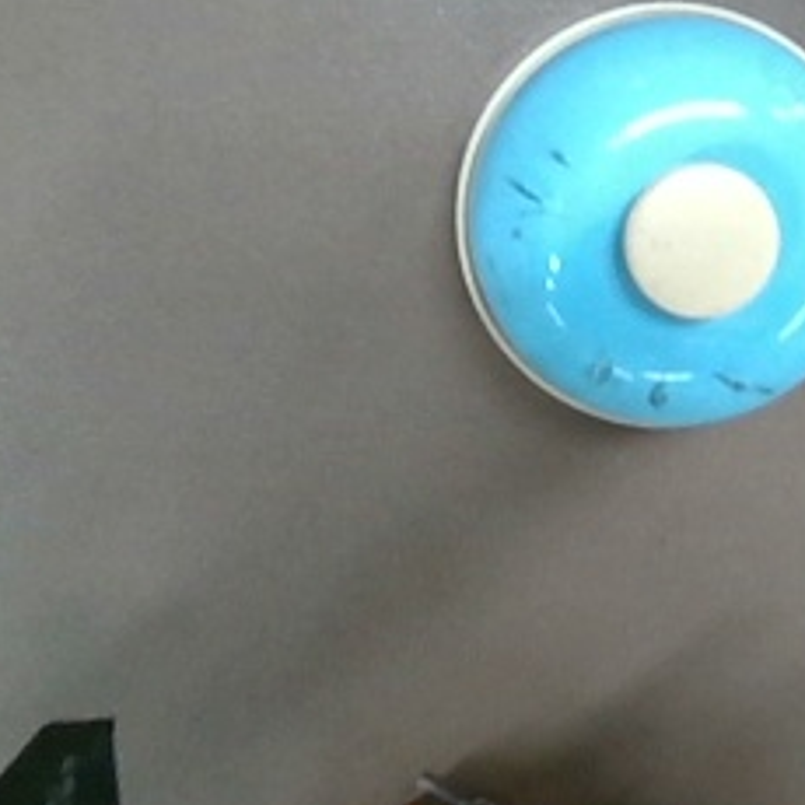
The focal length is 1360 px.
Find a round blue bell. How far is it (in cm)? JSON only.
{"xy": [670, 218], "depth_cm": 17.0}
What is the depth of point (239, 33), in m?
0.21
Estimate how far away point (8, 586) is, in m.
0.22
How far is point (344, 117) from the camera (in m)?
0.21
